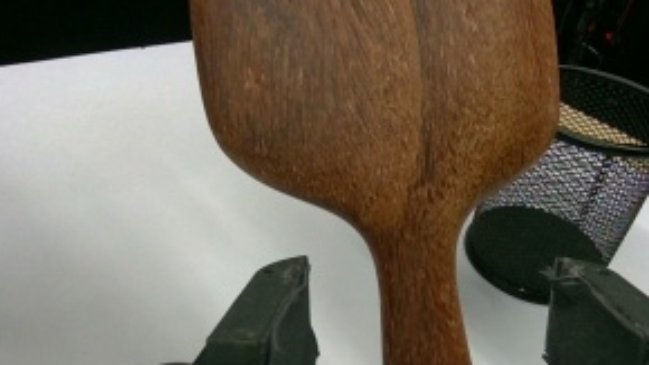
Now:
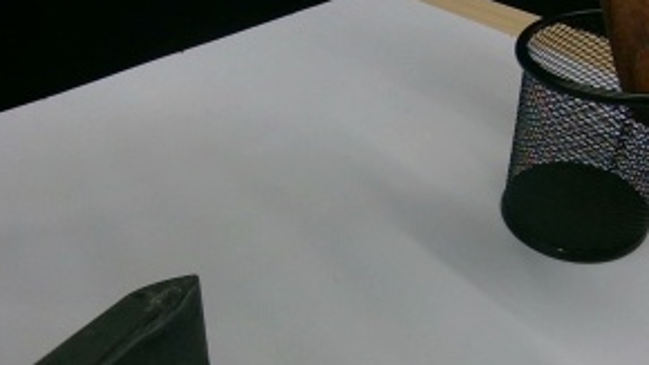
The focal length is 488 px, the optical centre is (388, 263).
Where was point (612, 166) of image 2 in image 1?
[582, 212]
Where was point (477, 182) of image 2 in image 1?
hidden
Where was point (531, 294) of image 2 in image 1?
[493, 330]
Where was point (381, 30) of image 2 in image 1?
hidden
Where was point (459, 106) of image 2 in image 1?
hidden
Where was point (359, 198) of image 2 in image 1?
[323, 217]
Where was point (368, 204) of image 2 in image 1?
[331, 225]
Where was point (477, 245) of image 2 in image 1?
hidden
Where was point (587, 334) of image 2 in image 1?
out of view
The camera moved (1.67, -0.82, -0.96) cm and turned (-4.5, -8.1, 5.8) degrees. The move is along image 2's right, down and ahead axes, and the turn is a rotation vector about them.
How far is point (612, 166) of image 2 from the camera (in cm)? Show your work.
Match in image 1: (582, 212)
Lens distortion: small
With the camera's turn undone = (582, 212) rotated by (4.5, 8.1, -5.8) degrees = (662, 143)
Parallax in x = 662 - 612 = 50 px
Pixels from centre = 662 - 388 = 274 px
Depth = (focal length * move right - pixels from centre * move ahead) / parallax = (488 * 1.67 - 274 * (-0.96)) / 50 = (814.96 - (-263.04)) / 50 = 1078 / 50 = 21.6 cm
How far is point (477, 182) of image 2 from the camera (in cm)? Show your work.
Match in image 1: hidden, so can't triangulate
Estimated depth ~ 30.9 cm
